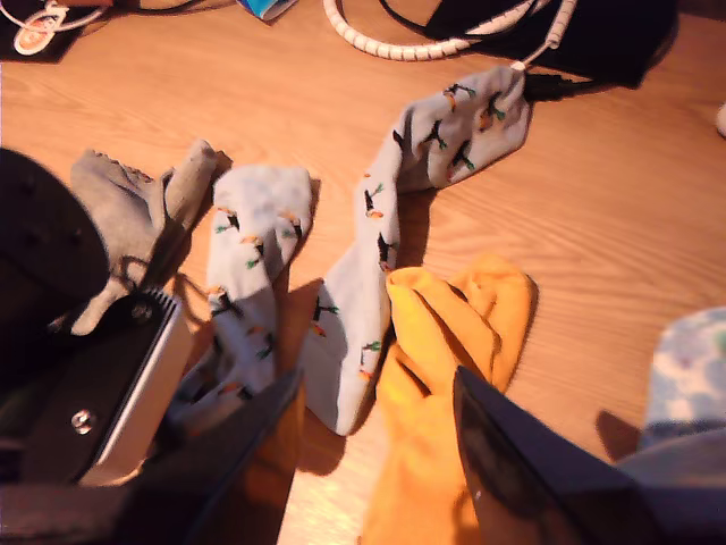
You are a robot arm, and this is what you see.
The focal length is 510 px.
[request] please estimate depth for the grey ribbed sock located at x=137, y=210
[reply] 38.4cm
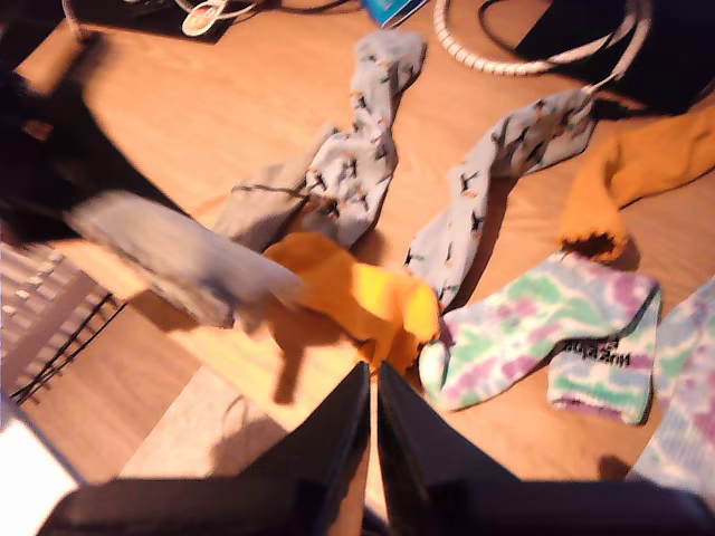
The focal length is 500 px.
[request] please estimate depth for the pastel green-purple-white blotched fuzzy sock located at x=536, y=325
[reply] 41.0cm
